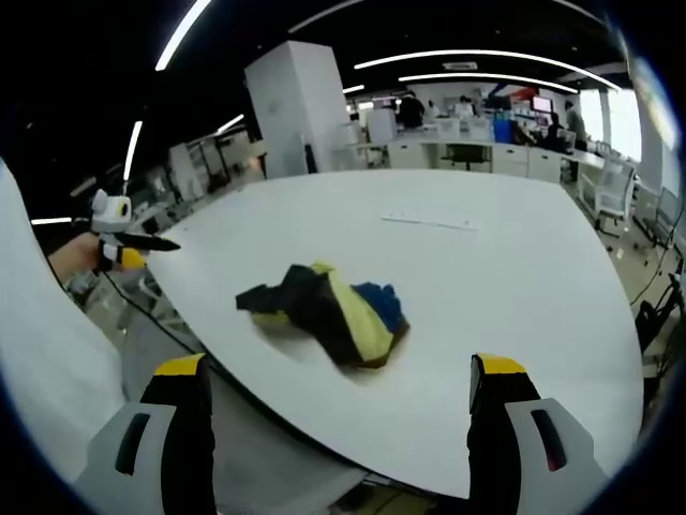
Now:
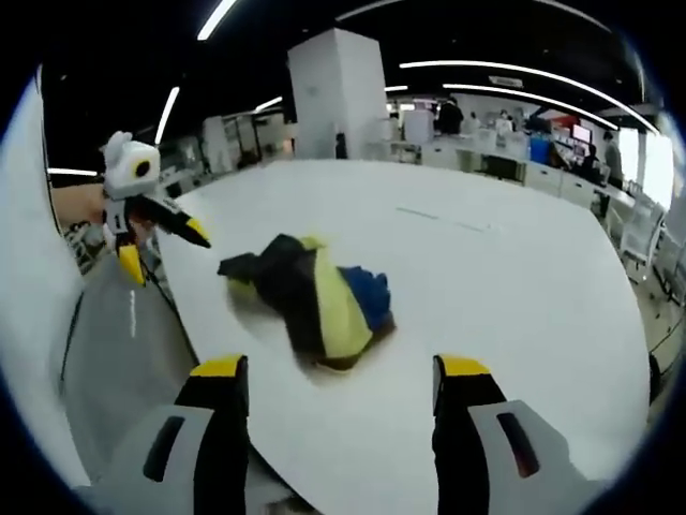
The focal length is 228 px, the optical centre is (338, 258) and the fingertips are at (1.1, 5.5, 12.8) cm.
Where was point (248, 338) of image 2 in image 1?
[288, 361]
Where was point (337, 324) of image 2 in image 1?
[364, 333]
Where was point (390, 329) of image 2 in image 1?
[405, 329]
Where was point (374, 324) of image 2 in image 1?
[393, 327]
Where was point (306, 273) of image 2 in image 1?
[326, 295]
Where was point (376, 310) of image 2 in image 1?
[392, 315]
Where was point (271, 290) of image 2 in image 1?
[299, 315]
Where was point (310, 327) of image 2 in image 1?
[343, 340]
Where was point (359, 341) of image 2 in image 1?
[385, 344]
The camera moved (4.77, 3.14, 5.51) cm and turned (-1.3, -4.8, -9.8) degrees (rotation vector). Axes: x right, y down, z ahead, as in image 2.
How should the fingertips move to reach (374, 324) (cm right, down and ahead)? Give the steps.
Same point in image 1: (393, 327)
Lens distortion: small
Corrected for the turn = (393, 327) rotated by (1.3, 4.8, 9.8) degrees = (401, 333)
Shift in x = 401 - 374 = 27 px
Pixels from centre = 401 - 338 = 63 px
Depth = (focal length × move right - pixels from centre × move ahead) / shift = (228 × 4.77 - 63 × 5.51) / 27 = (1087.56 - 347.13) / 27 = 740.43 / 27 = 27.4 cm
Right of the camera ≈ 4.5 cm
Down from the camera ≈ 8.2 cm
From the fingertips = (right, down, depth) - fingertips = (4.5, 8.2, 27.4) - (1.1, 5.5, 12.8) = (3.4, 2.7, 14.6) cm
Would the fingertips close on that exact spot? no
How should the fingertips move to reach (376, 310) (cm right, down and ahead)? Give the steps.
Same point in image 1: (392, 315)
Lens distortion: small
Corrected for the turn = (392, 315) rotated by (1.3, 4.8, 9.8) degrees = (402, 321)
Shift in x = 402 - 376 = 26 px
Pixels from centre = 402 - 338 = 64 px
Depth = (focal length × move right - pixels from centre × move ahead) / shift = (228 × 4.77 - 64 × 5.51) / 26 = (1087.56 - 352.64) / 26 = 734.92 / 26 = 28.3 cm
Right of the camera ≈ 4.9 cm
Down from the camera ≈ 6.6 cm
From the fingertips = (right, down, depth) - fingertips = (4.9, 6.6, 28.3) - (1.1, 5.5, 12.8) = (3.8, 1.1, 15.5) cm
Would the fingertips close on that exact spot? no
